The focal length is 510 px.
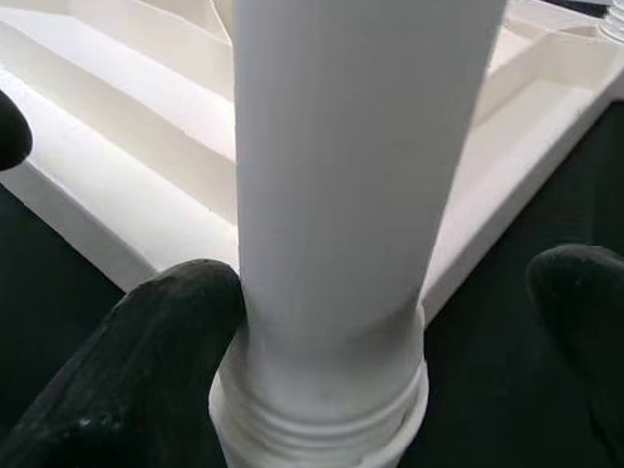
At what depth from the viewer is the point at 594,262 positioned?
0.08 m

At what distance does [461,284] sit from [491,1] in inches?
5.16

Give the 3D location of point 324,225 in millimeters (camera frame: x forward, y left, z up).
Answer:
(71, -2, 1)

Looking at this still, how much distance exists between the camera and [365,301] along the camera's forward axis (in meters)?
0.08

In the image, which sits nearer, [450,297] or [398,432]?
[398,432]

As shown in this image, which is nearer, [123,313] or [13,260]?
[123,313]

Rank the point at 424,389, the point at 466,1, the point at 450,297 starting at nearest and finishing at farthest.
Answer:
the point at 466,1 < the point at 424,389 < the point at 450,297

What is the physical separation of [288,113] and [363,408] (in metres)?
0.06

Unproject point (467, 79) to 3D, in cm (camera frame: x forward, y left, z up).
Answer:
(6.3, -2.0, 2.0)

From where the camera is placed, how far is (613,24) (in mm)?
282

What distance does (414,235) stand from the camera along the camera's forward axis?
0.08 m

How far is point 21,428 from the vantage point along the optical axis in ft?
0.19

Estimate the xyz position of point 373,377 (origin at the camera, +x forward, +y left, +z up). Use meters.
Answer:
(0.097, -0.012, -0.027)

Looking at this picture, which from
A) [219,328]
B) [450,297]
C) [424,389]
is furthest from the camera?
[450,297]

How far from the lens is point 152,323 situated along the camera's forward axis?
70 mm

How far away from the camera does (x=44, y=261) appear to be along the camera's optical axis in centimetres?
18.0

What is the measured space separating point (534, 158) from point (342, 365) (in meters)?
0.17

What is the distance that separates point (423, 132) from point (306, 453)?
6.9 centimetres

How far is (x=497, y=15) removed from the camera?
0.06 metres

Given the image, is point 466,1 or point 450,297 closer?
point 466,1

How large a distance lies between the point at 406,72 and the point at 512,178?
158 mm

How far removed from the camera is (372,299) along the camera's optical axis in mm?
82
